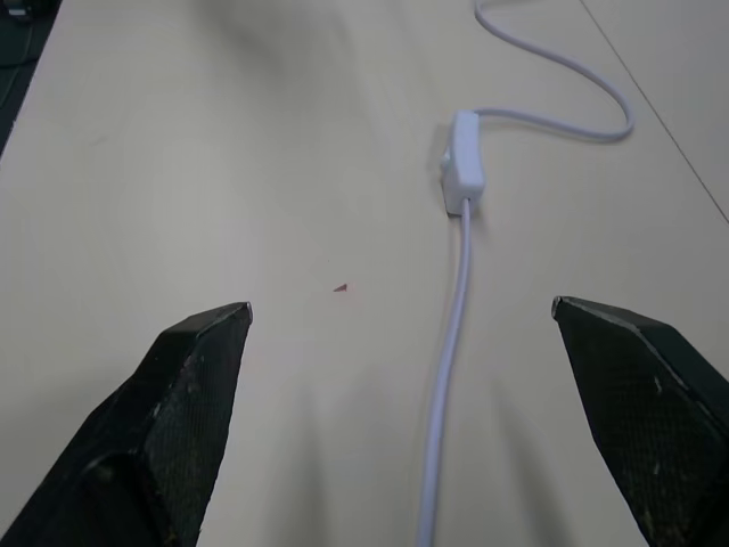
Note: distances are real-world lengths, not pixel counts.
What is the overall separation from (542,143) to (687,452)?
26.2 centimetres

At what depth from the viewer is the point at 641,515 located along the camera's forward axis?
7.1cm

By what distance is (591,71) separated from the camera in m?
0.34

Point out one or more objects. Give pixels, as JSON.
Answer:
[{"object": "cord", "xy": [450, 331]}]

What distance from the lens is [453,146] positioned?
9.80 inches

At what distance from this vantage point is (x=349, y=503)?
0.547 ft

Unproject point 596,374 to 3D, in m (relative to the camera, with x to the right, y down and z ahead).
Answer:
(0.046, 0.019, 0.085)

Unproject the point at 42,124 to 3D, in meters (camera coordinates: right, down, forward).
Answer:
(-0.171, -0.081, 0.240)

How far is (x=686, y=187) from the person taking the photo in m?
0.29

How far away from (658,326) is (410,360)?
12.8cm

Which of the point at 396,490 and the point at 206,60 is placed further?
the point at 206,60

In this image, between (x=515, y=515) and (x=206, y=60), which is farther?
(x=206, y=60)

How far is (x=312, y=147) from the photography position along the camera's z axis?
25.7cm

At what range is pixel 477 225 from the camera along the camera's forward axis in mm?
241

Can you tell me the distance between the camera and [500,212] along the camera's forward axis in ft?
0.82

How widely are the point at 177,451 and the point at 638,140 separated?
13.64 inches

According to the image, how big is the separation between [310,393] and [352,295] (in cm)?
5.0

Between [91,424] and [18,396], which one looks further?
[18,396]
